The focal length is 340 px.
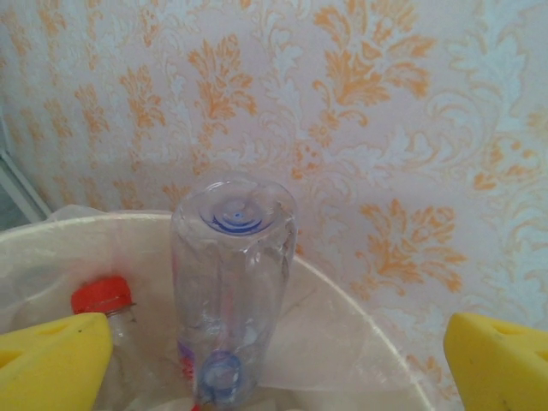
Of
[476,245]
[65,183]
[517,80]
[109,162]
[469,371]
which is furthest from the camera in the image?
[65,183]

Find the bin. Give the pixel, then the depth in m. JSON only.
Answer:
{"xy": [342, 339], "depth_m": 0.192}

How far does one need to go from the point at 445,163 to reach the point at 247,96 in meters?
0.112

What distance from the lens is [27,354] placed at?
0.223ft

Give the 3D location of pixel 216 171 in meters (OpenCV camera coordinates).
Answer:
(-0.043, -0.022, 0.237)

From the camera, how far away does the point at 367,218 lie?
17.4cm

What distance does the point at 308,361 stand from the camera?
0.212 meters

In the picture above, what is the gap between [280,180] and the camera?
20.2 centimetres

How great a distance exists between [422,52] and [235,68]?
0.102m

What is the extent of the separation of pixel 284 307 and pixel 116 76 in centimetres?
22.3

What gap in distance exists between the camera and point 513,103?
117mm

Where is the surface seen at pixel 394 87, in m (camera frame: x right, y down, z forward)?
(0.049, -0.048, 0.140)

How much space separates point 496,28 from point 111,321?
0.219 m

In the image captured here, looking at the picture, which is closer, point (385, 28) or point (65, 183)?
point (385, 28)

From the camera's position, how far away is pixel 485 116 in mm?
124

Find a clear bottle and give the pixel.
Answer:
[233,291]

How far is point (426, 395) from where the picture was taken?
0.543ft

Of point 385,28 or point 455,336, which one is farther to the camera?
point 385,28

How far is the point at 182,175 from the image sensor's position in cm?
26.5

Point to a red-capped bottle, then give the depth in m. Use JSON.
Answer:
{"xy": [104, 296], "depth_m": 0.181}
